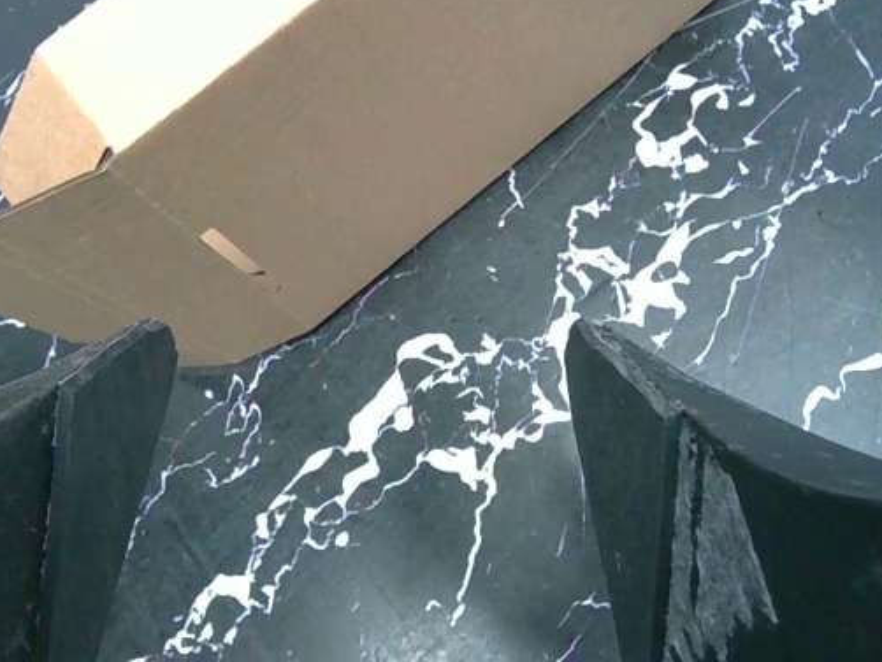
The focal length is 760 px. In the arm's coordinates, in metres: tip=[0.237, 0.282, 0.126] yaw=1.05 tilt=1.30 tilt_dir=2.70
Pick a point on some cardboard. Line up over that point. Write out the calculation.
Cardboard: pixel (301, 86)
Going straight down, the gripper lands at: (466, 437)
Error right in the picture ≈ -0.014 m
Error up in the picture ≈ 0.058 m
Picture right, in the arm's axes = (cos(yaw), sin(yaw)) = (cos(1.05), sin(1.05)) = (0.498, 0.867)
Picture up, in the arm's axes = (-sin(yaw), cos(yaw)) = (-0.867, 0.498)
Move = error right · picture right + error up · picture up = -0.014 · (0.498, 0.867) + 0.058 · (-0.867, 0.498) = (-0.057, 0.017) m
New position = tip + move = (0.237, 0.282) + (-0.057, 0.017) = (0.180, 0.299) m
Length of the move = √((-0.057)² + 0.017²) = 0.059 m
Lined up before the move (within 0.02 m)? 0.059 ≥ 0.02, so no
